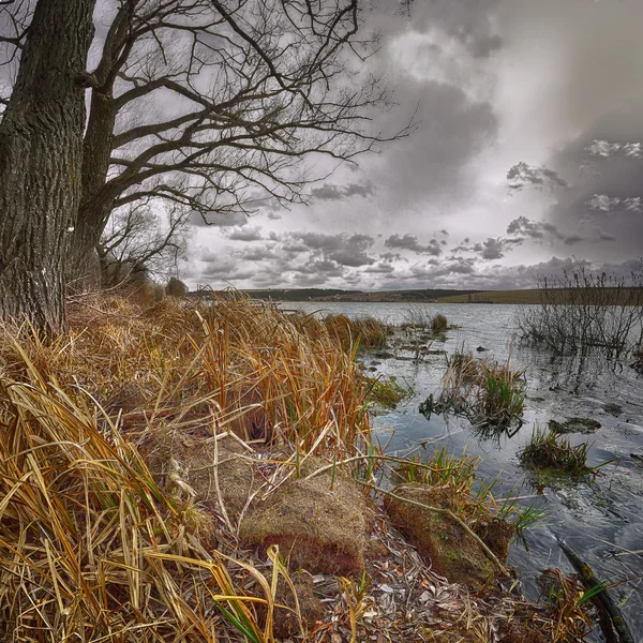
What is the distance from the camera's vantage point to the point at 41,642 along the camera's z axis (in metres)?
1.14

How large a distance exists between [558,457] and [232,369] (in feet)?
13.7

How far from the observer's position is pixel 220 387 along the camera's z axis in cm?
220

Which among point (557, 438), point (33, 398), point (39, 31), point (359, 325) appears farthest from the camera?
point (359, 325)

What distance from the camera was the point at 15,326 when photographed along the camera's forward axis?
316 centimetres

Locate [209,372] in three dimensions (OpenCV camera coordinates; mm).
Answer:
(-698, 317, 2350)

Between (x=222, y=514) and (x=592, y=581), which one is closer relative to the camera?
(x=222, y=514)

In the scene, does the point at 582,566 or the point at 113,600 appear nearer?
the point at 113,600

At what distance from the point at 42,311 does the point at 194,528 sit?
3231mm

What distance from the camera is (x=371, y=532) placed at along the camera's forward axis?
5.93ft

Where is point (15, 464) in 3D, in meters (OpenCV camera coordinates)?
(-1.10, 0.51, 1.35)

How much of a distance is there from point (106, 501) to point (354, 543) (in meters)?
0.96

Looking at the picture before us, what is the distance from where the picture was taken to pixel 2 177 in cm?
340

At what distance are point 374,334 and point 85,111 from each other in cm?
1185

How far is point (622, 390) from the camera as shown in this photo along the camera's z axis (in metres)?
8.65

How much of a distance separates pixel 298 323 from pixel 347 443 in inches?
74.2

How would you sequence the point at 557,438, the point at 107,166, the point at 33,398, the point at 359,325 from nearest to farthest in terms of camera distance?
the point at 33,398 < the point at 557,438 < the point at 107,166 < the point at 359,325

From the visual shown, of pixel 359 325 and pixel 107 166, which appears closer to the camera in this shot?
pixel 107 166

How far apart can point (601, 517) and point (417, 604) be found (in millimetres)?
3152

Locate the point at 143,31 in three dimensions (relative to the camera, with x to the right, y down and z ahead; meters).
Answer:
(-2.03, -3.29, 4.28)

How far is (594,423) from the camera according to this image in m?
6.23

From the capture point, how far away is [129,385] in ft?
8.18

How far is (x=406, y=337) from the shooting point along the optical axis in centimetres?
1722
